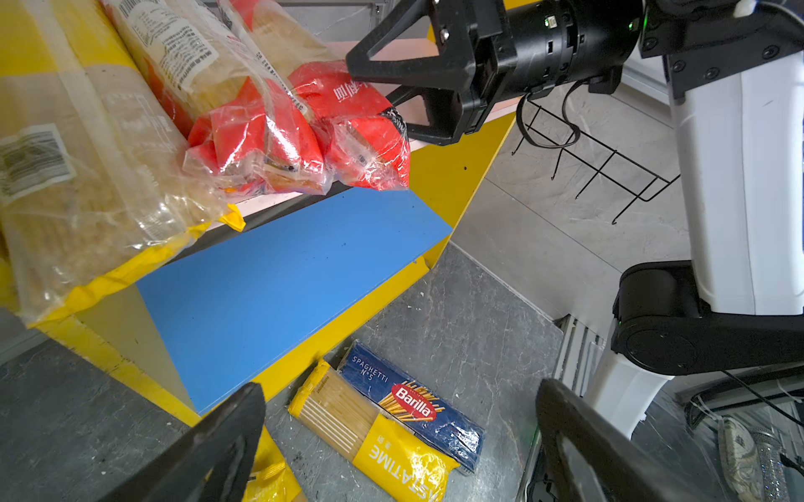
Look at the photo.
Question: What forward advance puts the fingertips level with the yellow-ended spaghetti packet at (408, 469)?
Answer: roughly 17.0 centimetres

Question: In the wrist image, what vertical offset does the yellow-ended spaghetti packet at (408, 469) have from the end effector's pointing axis?
Answer: 39.2 centimetres down

Question: what's the side-to-side gap from the fingers to the yellow-ended spaghetti packet at (408, 469)
Answer: 1.4 centimetres to the right

